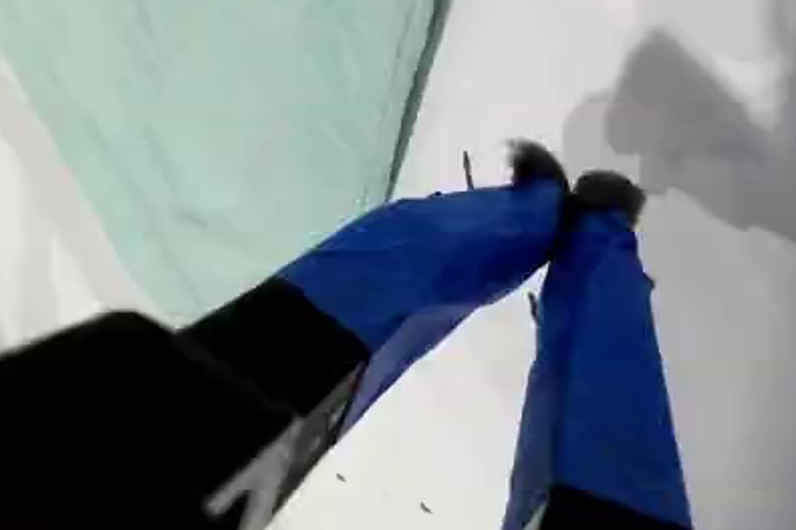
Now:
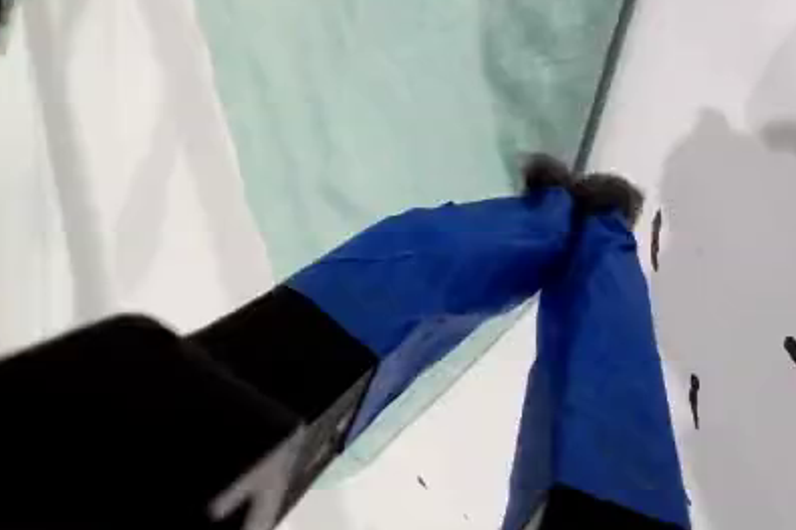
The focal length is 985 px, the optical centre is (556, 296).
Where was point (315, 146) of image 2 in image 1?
[160, 182]
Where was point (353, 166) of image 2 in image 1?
[196, 187]
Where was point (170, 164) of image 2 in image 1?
[48, 252]
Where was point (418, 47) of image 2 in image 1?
[215, 52]
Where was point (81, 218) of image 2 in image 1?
out of view
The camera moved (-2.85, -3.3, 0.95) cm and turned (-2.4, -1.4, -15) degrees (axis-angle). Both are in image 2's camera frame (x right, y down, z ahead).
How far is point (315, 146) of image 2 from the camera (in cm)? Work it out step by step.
Match in image 1: (160, 182)
Lens distortion: small
Without the rotation = (160, 182) rotated by (2.4, 1.4, 15) degrees = (233, 46)
Parallax in y = 46 - 146 = -100 px
Pixels from centre = 46 - 296 = -250 px
Depth = (focal length · move down - pixels from centre · move ahead) / parallax = (985 · (-3.3) - (-250) · 0.95) / (-100) = (-3250.5 - (-237.5)) / (-100) = -3013 / (-100) = 30.1 cm
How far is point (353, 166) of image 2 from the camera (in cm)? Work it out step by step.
Match in image 1: (196, 187)
Lens distortion: small
Without the rotation = (196, 187) rotated by (2.4, 1.4, 15) degrees = (266, 60)
Parallax in y = 60 - 166 = -106 px
Pixels from centre = 60 - 296 = -236 px
Depth = (focal length · move down - pixels from centre · move ahead) / parallax = (985 · (-3.3) - (-236) · 0.95) / (-106) = (-3250.5 - (-224.2)) / (-106) = -3026.3 / (-106) = 28.6 cm
